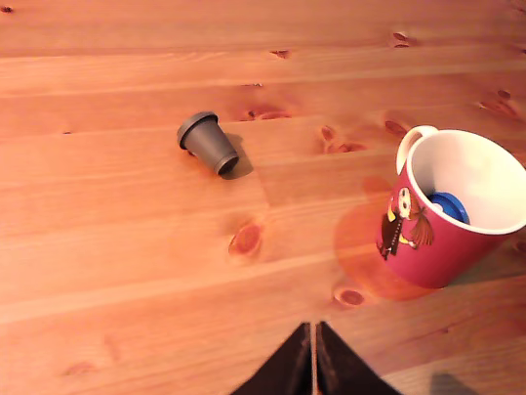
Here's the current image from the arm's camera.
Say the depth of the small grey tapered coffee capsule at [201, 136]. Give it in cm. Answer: about 31.9 centimeters
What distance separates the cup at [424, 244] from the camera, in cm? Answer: about 27.8 centimeters
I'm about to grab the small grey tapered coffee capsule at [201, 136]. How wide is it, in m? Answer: about 0.028 meters
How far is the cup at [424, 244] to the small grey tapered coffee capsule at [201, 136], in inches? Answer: about 6.8 inches
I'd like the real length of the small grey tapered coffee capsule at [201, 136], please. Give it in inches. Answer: about 1.8 inches
